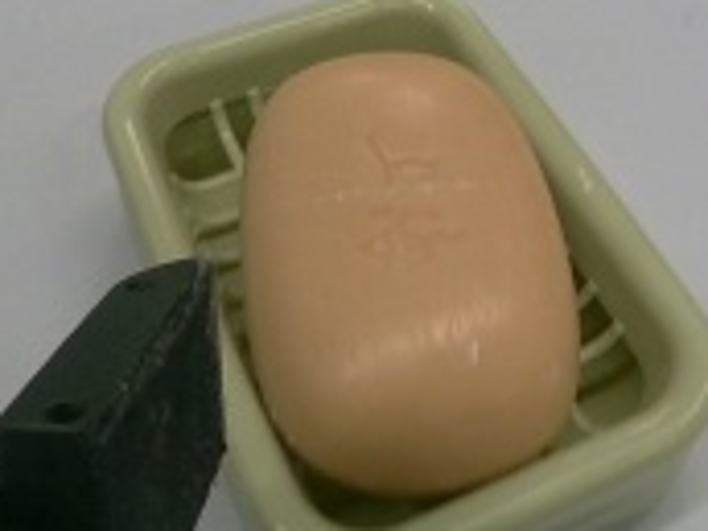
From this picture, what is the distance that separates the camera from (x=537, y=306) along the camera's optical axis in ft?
0.472

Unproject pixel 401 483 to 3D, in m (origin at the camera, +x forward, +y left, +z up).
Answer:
(0.142, -0.008, -0.035)

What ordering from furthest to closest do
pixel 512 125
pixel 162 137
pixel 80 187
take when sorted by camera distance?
pixel 80 187
pixel 162 137
pixel 512 125

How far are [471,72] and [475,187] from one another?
0.034 metres

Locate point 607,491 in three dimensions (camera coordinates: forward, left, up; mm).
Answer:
(143, -41, -37)

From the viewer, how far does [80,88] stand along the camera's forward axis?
23.2 centimetres

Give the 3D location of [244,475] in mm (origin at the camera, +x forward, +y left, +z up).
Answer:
(139, 17, -33)

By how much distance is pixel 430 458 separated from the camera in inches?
5.49

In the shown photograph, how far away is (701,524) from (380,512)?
0.064m

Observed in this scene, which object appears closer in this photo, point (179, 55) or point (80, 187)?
point (179, 55)

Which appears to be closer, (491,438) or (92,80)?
(491,438)

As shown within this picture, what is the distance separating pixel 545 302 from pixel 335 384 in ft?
0.120

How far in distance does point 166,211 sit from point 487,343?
0.068 metres

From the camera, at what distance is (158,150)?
0.619ft

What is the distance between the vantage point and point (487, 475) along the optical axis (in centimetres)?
14.3

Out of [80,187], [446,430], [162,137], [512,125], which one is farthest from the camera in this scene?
[80,187]

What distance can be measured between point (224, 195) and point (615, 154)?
0.095 m

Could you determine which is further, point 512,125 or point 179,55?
point 179,55

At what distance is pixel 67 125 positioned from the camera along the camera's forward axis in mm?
225

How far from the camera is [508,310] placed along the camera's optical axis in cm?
14.2

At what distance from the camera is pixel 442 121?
162 millimetres

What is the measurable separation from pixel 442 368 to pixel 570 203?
52mm

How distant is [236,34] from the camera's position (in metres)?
0.197
